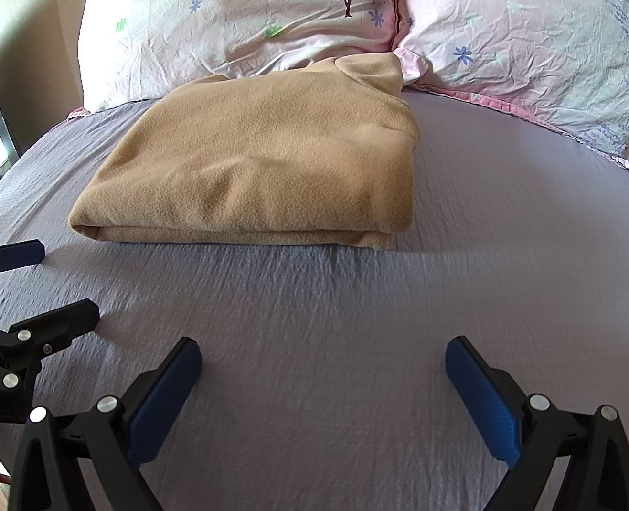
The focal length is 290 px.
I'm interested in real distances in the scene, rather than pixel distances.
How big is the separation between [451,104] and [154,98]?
417 millimetres

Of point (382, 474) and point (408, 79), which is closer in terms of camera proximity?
point (382, 474)

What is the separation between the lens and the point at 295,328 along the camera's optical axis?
0.411 ft

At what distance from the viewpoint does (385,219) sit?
4.29 inches

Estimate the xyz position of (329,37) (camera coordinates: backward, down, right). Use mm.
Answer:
(-289, -269, 16)

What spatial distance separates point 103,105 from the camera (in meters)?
0.362

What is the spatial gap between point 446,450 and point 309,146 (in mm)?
147

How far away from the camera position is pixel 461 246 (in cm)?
15.5

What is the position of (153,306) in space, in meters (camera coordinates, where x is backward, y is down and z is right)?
(-0.132, 0.026, -0.082)

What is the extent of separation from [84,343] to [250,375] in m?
0.096

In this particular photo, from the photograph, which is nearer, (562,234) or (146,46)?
(562,234)

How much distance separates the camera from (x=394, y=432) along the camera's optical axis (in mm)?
94

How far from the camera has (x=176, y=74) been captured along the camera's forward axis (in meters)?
0.314

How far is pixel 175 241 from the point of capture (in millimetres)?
156

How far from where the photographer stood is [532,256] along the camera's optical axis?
0.489ft

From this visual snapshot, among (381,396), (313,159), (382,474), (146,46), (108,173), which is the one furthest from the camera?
(146,46)

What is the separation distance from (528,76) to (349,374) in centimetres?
41.1

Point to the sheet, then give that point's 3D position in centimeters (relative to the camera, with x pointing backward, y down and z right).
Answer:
[517, 237], at (-16.0, -1.3, 13.3)
